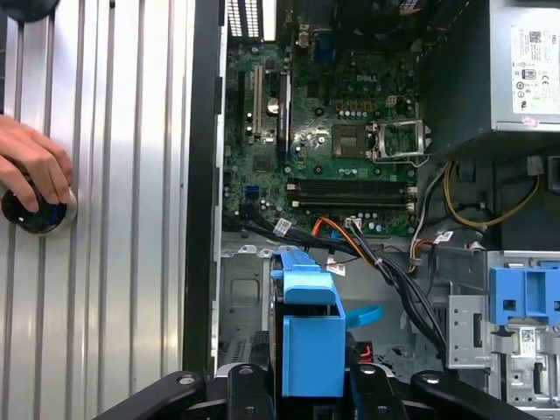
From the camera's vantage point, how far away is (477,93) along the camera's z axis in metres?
0.32

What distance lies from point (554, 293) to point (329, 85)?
324 millimetres

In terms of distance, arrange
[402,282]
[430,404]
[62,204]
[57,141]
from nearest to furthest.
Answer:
[430,404]
[402,282]
[62,204]
[57,141]

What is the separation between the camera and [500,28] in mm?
305

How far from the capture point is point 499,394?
0.947 ft

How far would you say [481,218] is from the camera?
0.45 meters

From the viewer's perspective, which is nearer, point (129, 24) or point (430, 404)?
point (430, 404)

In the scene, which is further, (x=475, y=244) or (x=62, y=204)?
(x=62, y=204)

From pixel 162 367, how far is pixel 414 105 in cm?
46.5

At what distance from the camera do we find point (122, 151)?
454 millimetres

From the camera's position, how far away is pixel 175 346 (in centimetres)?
44.2

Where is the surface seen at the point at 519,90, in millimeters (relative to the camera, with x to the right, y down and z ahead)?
(212, -109, 302)

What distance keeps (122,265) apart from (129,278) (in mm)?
20

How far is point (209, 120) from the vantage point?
0.28m

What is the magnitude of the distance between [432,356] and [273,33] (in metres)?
0.43

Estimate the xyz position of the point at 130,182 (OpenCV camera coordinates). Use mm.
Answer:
(-192, -41, 452)

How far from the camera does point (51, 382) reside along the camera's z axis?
43.5cm

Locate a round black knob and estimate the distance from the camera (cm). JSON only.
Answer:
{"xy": [37, 218], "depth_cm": 40.2}
